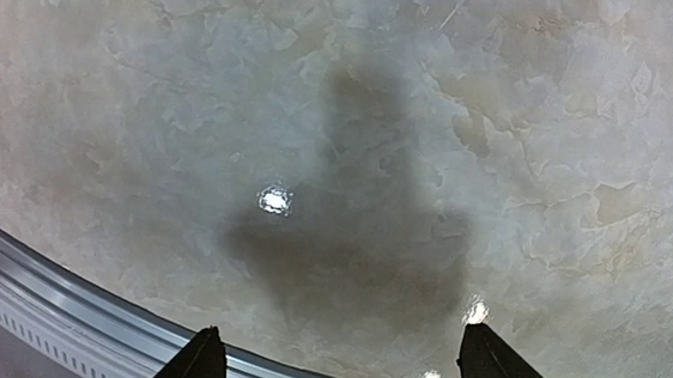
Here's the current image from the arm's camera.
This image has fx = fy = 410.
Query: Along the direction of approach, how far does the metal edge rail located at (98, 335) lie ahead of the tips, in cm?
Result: Roughly 12.0cm.
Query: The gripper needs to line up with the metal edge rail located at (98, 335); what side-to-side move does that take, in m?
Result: Left 0.202m.
